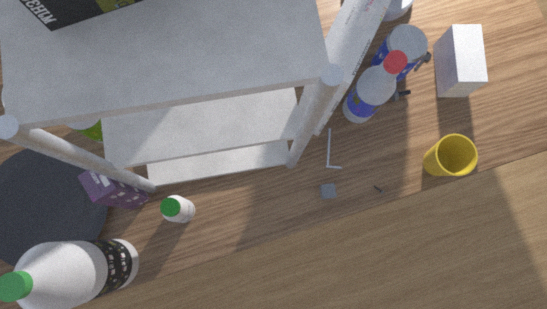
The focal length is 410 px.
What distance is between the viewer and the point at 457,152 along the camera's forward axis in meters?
0.75

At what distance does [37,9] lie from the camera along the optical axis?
30.4cm

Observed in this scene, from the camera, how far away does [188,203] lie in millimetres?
695

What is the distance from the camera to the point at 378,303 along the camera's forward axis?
51.89 inches

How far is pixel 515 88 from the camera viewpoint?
0.82m

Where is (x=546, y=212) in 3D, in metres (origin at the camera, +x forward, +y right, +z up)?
(1.394, 0.936, -0.200)

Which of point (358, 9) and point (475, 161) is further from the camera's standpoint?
point (475, 161)

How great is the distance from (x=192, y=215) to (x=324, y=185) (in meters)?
0.24

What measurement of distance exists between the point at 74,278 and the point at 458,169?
0.64 meters

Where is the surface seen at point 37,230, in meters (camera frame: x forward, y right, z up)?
(0.729, -0.424, -0.137)

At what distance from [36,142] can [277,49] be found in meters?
0.22

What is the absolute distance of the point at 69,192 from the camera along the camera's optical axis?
0.74 metres

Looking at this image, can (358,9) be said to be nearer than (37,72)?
No

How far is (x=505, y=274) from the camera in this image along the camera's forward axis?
135.0 cm

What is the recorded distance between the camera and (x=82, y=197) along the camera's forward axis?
0.74 meters

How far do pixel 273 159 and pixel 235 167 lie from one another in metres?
0.07

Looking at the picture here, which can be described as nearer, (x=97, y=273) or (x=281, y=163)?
(x=97, y=273)
